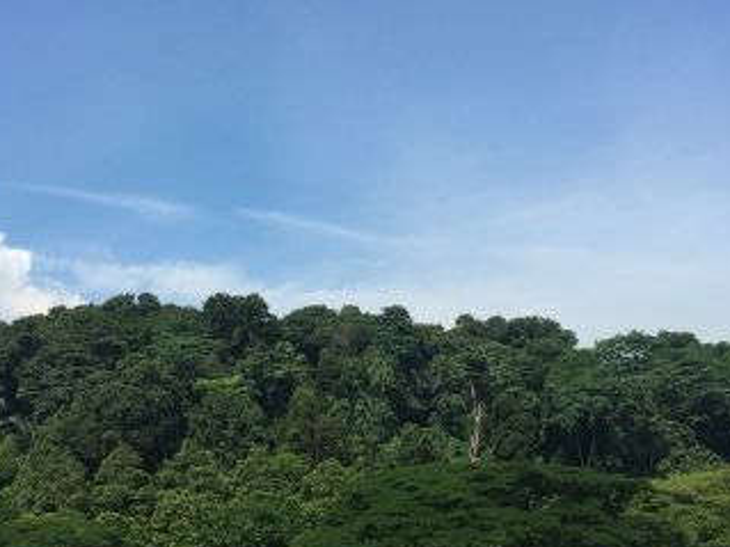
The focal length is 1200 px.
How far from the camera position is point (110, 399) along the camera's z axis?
224 feet

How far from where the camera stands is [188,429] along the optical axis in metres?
70.3

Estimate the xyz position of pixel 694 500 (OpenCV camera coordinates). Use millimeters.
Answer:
(15080, 10419, 55202)

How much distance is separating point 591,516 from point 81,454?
1215 inches

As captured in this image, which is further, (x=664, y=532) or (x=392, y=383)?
(x=392, y=383)

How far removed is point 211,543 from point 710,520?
21804 millimetres

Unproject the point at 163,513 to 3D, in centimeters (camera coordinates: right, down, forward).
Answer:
(-880, 1051, 5147)

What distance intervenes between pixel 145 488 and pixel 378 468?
12.5 meters

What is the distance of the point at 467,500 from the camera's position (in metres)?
49.4

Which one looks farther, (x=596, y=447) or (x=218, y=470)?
(x=596, y=447)

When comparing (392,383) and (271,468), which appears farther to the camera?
(392,383)

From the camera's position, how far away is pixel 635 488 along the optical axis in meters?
54.2

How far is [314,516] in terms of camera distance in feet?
169

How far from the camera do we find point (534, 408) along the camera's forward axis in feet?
258

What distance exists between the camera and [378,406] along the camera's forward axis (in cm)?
7611

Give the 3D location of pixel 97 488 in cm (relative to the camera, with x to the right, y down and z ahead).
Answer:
(-1291, 1038, 5669)

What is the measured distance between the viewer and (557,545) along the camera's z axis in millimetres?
47747

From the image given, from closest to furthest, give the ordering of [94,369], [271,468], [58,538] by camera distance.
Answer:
[58,538], [271,468], [94,369]

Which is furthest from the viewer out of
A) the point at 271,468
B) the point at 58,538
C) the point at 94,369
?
the point at 94,369

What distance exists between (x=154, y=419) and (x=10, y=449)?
9081 millimetres

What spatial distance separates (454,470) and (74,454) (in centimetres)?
2475

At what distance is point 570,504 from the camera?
5008cm

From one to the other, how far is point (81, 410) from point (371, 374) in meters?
19.8
